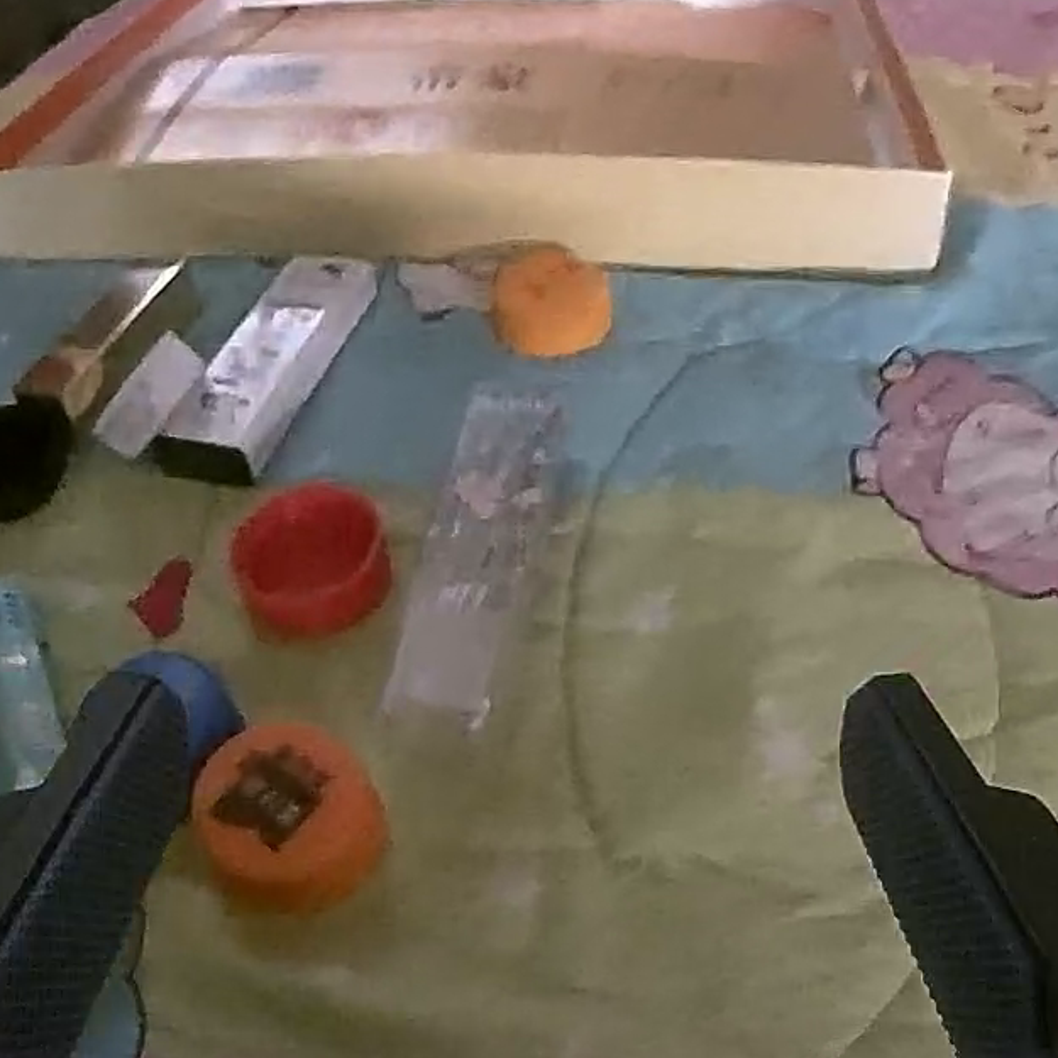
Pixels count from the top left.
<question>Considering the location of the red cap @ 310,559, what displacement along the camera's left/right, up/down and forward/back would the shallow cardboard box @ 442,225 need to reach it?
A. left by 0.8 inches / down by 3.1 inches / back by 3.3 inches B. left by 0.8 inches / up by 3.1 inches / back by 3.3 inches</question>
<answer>A</answer>
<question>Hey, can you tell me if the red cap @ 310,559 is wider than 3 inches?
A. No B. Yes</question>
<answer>A</answer>
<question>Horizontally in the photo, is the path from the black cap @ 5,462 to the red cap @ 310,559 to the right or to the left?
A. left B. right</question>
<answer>B</answer>
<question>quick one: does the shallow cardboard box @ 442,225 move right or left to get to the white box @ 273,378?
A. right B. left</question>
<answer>B</answer>
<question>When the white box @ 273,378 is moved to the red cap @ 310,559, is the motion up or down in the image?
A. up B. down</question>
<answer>B</answer>
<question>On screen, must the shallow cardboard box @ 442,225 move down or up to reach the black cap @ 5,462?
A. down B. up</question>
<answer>A</answer>
